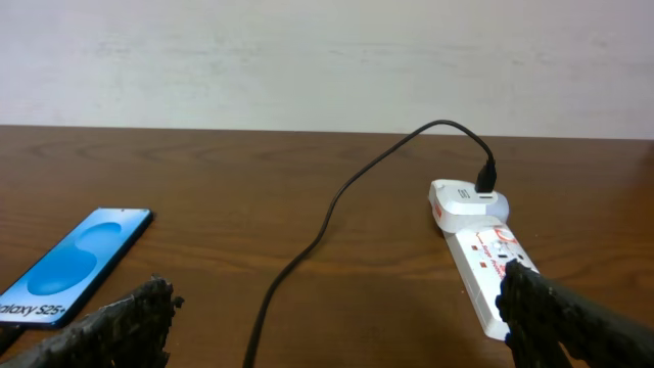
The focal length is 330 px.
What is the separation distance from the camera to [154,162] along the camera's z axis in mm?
511

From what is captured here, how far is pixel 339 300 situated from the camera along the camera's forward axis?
0.964 ft

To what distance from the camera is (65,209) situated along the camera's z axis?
0.405 metres

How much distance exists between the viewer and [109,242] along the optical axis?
13.42 inches

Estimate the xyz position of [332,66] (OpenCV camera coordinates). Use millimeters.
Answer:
(15, -194, 556)

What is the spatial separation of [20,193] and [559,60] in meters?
0.815

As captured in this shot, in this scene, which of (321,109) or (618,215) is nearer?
(618,215)

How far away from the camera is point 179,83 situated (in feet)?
1.926

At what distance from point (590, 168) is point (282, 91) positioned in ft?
1.669

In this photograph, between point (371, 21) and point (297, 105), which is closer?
point (371, 21)

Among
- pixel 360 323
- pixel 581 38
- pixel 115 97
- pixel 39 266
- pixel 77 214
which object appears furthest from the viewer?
pixel 115 97

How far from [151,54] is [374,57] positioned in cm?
38.0

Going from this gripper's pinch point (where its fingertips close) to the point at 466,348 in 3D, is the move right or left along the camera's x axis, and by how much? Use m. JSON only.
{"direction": "right", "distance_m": 0.111}

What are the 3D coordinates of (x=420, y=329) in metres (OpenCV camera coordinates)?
(0.079, 0.120, 0.269)

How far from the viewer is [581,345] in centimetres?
6.3

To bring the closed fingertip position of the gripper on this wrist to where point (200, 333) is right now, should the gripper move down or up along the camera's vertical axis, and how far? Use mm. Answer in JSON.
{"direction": "down", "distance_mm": 86}

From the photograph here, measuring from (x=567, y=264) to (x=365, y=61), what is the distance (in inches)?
15.63

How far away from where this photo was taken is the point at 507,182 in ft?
1.537

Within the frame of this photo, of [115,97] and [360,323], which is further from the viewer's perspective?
[115,97]

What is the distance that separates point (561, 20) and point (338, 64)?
346 mm

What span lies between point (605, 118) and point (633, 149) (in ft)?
0.228

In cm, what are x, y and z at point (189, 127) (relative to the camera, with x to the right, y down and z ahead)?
(-25.5, -10.5, 62.9)

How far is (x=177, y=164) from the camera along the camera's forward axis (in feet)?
1.657

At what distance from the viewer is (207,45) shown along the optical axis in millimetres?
551

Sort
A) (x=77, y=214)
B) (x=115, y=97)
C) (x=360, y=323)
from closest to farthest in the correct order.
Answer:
(x=360, y=323) < (x=77, y=214) < (x=115, y=97)

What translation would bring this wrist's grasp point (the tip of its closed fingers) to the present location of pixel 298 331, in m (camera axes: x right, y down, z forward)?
(-0.020, 0.085, 0.172)

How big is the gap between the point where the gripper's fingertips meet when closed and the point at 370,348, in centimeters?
18.9
